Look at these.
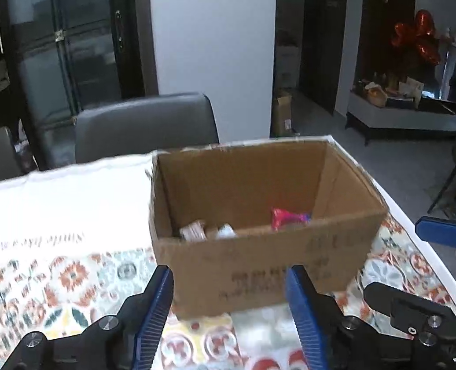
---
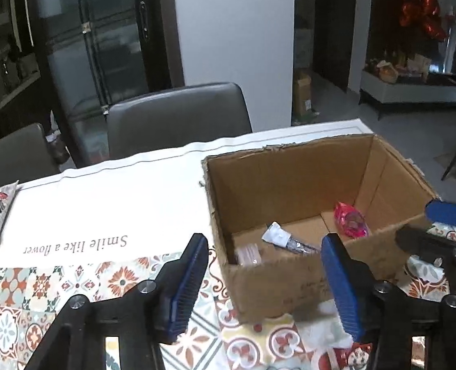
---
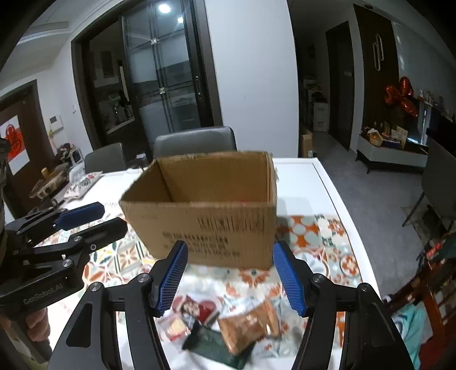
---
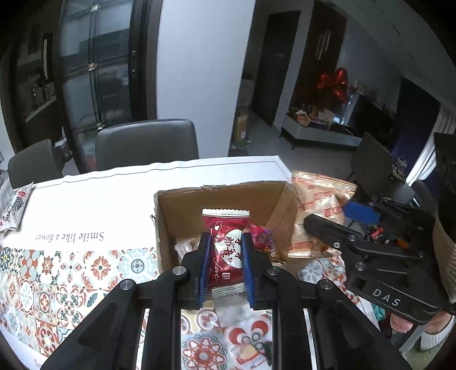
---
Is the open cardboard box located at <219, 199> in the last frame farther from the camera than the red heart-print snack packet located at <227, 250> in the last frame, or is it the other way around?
The open cardboard box
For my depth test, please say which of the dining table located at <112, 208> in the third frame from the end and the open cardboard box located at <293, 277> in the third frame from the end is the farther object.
The dining table
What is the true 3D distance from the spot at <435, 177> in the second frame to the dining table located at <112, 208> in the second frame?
1938 millimeters
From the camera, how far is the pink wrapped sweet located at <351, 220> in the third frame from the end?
325 millimeters
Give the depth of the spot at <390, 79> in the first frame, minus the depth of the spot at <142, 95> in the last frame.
1125 millimeters
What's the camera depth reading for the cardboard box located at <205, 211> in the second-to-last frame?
207 millimeters
